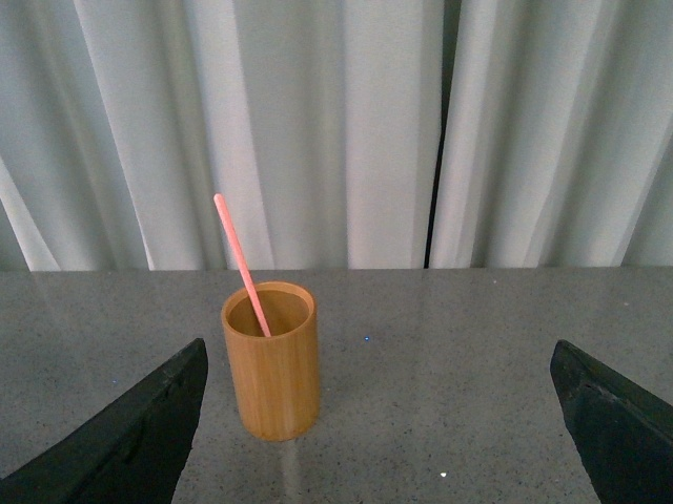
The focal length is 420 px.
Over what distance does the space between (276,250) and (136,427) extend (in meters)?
0.57

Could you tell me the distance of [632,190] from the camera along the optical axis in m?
0.58

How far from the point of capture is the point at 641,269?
2.099 feet

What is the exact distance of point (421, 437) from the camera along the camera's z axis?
0.39 metres

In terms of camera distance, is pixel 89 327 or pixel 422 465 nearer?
pixel 422 465

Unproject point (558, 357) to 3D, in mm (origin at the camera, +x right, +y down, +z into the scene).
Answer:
(52, 23, 97)

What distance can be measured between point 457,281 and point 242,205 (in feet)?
1.10

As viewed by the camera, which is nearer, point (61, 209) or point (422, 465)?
point (422, 465)

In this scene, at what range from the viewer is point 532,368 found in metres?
0.47

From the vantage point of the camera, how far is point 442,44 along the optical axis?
0.51 m

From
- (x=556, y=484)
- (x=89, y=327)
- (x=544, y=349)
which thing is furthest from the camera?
(x=89, y=327)

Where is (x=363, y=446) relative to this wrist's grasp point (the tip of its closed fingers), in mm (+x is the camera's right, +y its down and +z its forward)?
(16, 153, 284)

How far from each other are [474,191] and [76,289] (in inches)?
23.47

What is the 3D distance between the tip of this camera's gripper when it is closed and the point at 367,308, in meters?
0.47

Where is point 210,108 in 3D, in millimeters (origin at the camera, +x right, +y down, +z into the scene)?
(-164, -194, 542)

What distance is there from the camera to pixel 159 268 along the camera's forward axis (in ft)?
2.17

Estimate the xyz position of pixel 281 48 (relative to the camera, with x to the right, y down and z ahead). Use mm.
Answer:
(-66, -249, 496)

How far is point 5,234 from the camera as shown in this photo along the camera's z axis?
0.65m

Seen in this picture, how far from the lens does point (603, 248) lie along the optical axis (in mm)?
641

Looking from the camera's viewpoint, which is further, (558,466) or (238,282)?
(238,282)

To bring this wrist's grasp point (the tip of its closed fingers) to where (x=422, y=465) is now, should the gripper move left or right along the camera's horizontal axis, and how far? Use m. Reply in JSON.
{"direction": "right", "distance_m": 0.067}

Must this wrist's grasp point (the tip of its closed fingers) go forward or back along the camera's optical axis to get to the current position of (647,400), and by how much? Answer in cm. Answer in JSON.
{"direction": "back", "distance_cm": 2.4}

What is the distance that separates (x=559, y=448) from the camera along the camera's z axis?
0.38 m

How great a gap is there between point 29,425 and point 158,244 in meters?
0.30

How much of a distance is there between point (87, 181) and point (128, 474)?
681 millimetres

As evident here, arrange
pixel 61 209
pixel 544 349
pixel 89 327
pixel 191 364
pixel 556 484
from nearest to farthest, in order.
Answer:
1. pixel 191 364
2. pixel 556 484
3. pixel 544 349
4. pixel 89 327
5. pixel 61 209

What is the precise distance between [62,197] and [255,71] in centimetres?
34.8
